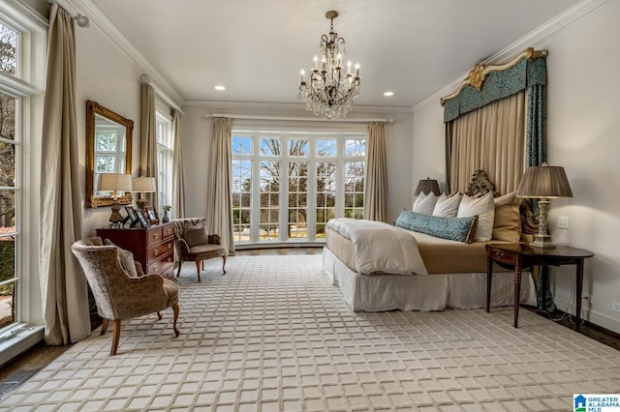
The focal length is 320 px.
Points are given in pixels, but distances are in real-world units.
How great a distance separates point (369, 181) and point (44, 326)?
17.6 ft

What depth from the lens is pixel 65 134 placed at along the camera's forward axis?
2.55 m

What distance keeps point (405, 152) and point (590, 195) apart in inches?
153

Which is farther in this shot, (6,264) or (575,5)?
(575,5)

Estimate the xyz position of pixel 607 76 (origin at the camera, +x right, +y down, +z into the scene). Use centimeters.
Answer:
(261, -113, 278)

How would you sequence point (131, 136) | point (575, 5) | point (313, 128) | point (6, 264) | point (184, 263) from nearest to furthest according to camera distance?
1. point (6, 264)
2. point (575, 5)
3. point (131, 136)
4. point (184, 263)
5. point (313, 128)

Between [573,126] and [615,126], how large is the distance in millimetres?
401

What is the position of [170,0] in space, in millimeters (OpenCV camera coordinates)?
(-1281, -1883, 2902)

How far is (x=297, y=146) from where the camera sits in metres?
6.90

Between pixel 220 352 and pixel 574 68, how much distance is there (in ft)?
13.5

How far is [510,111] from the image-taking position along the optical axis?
3.84m

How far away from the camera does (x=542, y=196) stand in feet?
9.45

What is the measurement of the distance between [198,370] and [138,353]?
58 centimetres

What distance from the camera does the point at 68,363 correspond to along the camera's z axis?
2.22m

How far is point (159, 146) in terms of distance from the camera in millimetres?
5285

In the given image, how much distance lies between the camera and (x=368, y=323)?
9.64 ft

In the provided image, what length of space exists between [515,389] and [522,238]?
2.04 metres

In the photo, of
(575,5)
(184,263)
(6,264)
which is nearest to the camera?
(6,264)

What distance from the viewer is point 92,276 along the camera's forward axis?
2.33 meters

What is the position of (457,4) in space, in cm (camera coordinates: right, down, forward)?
(138, -189, 297)

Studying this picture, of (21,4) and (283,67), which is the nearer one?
(21,4)

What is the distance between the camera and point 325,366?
7.16 ft

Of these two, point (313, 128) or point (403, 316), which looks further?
point (313, 128)
